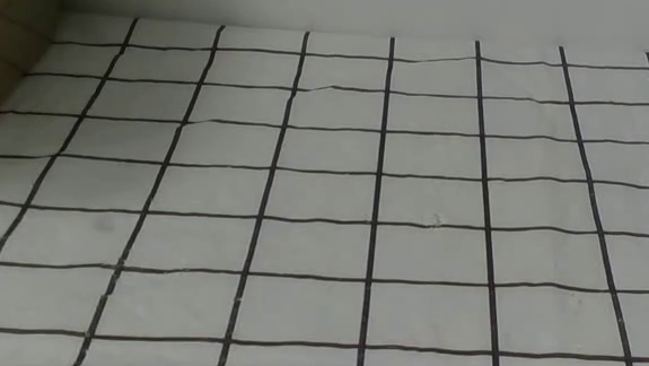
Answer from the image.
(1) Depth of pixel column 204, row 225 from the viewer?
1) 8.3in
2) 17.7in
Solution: 2
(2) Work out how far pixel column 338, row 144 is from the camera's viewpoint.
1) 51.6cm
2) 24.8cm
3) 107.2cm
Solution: 1
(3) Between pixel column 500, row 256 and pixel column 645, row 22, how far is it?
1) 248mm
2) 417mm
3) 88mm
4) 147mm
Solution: 1
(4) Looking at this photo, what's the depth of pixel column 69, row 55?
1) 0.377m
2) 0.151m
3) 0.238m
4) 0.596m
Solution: 4
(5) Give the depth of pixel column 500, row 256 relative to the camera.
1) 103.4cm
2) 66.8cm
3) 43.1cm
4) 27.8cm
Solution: 3
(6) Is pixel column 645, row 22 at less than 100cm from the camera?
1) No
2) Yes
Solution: 2
